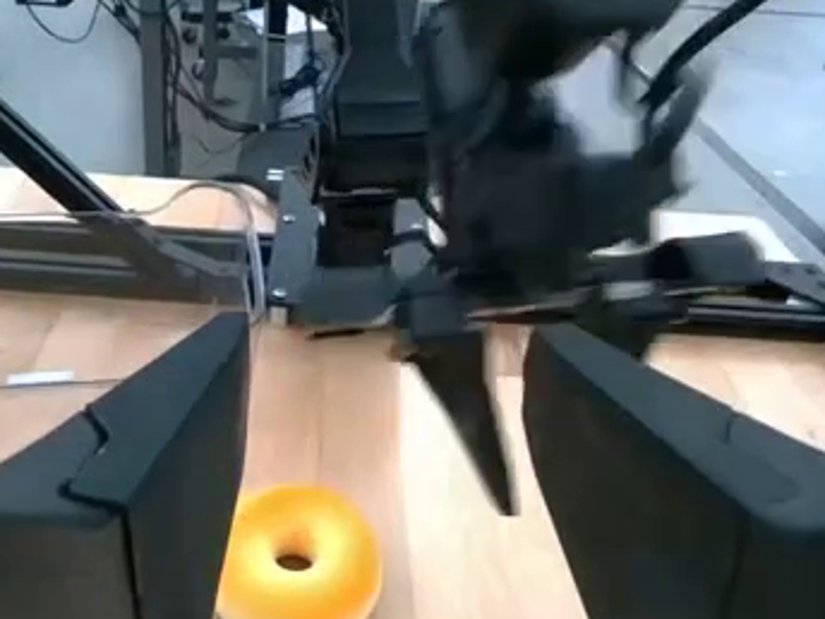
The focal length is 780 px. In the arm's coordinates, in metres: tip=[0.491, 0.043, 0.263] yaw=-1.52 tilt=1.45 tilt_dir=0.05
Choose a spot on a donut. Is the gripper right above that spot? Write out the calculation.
Donut: pixel (293, 560)
Going straight down, the gripper lands: below the image
Error right in the image ≈ -0.012 m
Error up in the image ≈ 0.174 m
Image right, in the arm's axes = (cos(yaw), sin(yaw)) = (cos(-1.52), sin(-1.52)) = (0.051, -0.999)
Image up, in the arm's axes = (-sin(yaw), cos(yaw)) = (0.999, 0.051)
Move = error right × image right + error up × image up = -0.012 × (0.051, -0.999) + 0.174 × (0.999, 0.051) = (0.173, 0.021) m
Goal = tip + move = (0.491, 0.043) + (0.173, 0.021) = (0.664, 0.064) m
Distance to move = √(0.173² + 0.021²) = 0.174 m
Lined up (within 0.02 m)? 0.174 ≥ 0.02, so no
